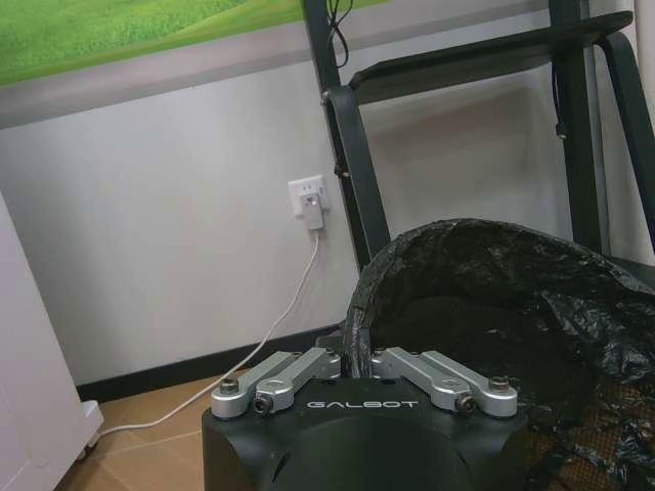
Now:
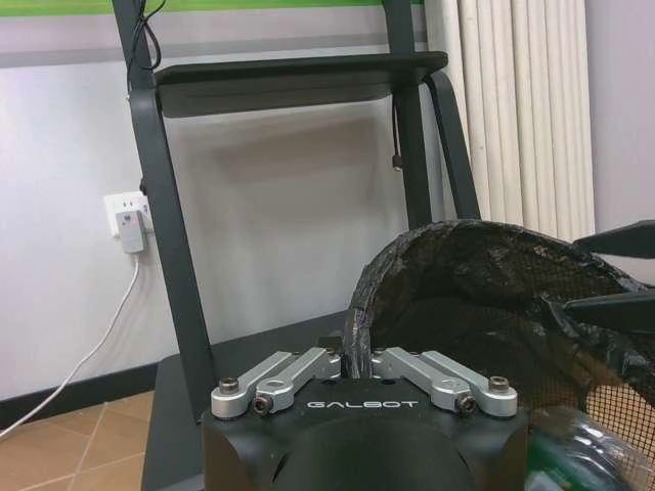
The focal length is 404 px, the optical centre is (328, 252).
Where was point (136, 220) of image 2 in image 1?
[316, 201]
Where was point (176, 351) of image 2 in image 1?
[348, 315]
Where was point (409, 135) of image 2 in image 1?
[572, 101]
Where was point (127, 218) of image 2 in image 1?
[309, 200]
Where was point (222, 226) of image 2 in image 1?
[386, 203]
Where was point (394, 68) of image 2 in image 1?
[573, 36]
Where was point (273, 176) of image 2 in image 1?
[431, 154]
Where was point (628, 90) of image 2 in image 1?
out of view
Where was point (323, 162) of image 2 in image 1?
[478, 136]
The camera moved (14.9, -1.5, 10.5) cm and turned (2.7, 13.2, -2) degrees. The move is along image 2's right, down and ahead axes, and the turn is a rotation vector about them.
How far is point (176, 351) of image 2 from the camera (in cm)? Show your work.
In image 1: (348, 315)
Lens distortion: small
Without the rotation = (348, 315) rotated by (-2.7, -13.2, 2) degrees = (251, 335)
Shift in x = 251 - 176 = 75 px
Pixels from centre = 251 - 328 = -77 px
Depth = (focal length * move right - pixels from centre * move ahead) / shift = (404 * 14.9 - (-77) * 10.5) / 75 = (6019.6 - (-808.5)) / 75 = 6828.1 / 75 = 91.0 cm
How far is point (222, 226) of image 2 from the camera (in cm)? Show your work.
In image 1: (386, 203)
Lens distortion: small
Without the rotation = (386, 203) rotated by (-2.7, -13.2, 2) degrees = (294, 223)
Shift in x = 294 - 222 = 72 px
Pixels from centre = 294 - 328 = -34 px
Depth = (focal length * move right - pixels from centre * move ahead) / shift = (404 * 14.9 - (-34) * 10.5) / 72 = (6019.6 - (-357)) / 72 = 6376.6 / 72 = 88.6 cm
